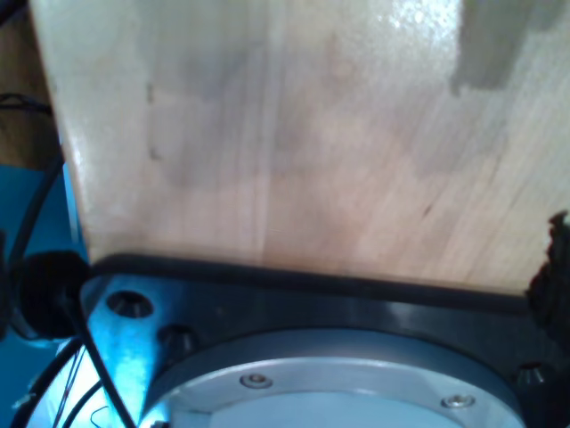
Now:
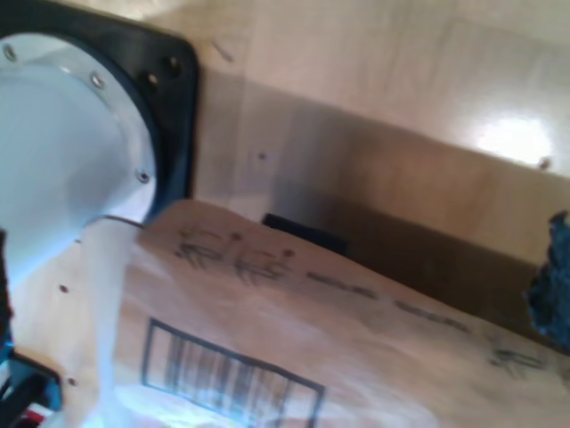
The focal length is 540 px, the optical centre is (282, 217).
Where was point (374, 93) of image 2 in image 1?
out of view
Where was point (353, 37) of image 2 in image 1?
out of view
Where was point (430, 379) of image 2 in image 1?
out of view
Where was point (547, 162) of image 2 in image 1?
out of view
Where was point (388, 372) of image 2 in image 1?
out of view
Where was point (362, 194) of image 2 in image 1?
out of view
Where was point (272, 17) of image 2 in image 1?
out of view
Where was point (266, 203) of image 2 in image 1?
out of view
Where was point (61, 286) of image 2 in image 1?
out of view
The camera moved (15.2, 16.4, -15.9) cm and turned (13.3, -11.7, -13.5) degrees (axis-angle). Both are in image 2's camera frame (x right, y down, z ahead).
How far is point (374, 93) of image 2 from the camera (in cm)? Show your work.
In image 1: out of view, so can't triangulate
Depth by eye ≈ 24.5 cm
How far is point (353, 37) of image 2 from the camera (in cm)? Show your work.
In image 1: out of view, so can't triangulate
Depth by eye ≈ 23.8 cm
